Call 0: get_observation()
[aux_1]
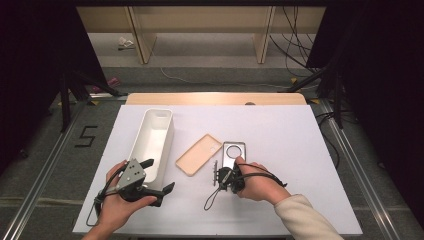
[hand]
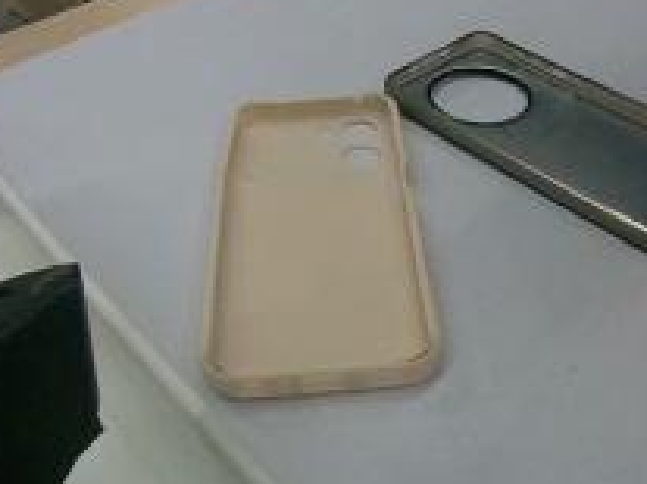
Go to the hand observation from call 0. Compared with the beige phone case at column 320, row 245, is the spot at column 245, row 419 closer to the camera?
yes
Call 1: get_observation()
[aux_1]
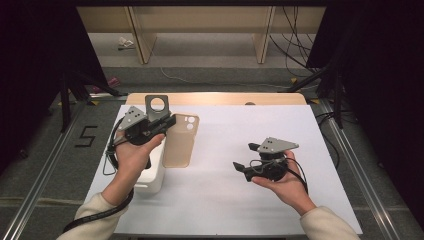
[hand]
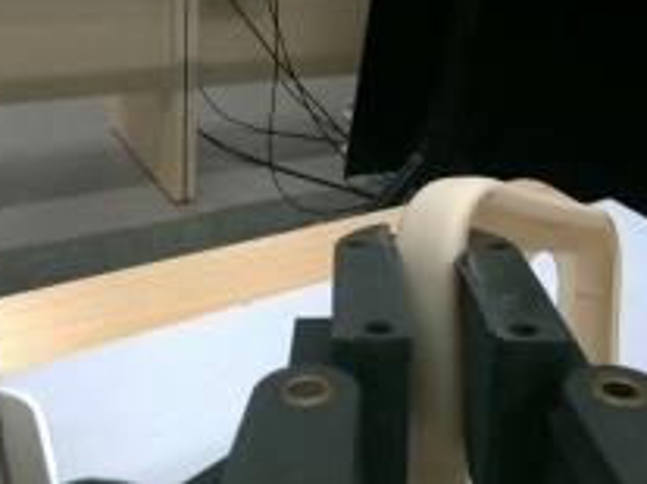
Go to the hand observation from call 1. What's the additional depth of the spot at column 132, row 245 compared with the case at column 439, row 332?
approximately 62.9 in
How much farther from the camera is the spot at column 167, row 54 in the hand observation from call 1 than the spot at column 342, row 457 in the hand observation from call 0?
56.6 in
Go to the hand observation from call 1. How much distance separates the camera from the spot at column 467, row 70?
approximately 56.5 in
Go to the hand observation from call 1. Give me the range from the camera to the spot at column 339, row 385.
approximately 2.8 in
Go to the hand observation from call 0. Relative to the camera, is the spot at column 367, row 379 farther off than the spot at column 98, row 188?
no
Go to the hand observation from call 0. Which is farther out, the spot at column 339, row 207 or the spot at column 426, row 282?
the spot at column 339, row 207
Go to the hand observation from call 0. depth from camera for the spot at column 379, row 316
approximately 9.6 in
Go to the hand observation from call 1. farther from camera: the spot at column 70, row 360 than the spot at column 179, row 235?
no
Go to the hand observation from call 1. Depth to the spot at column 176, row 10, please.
approximately 62.1 in
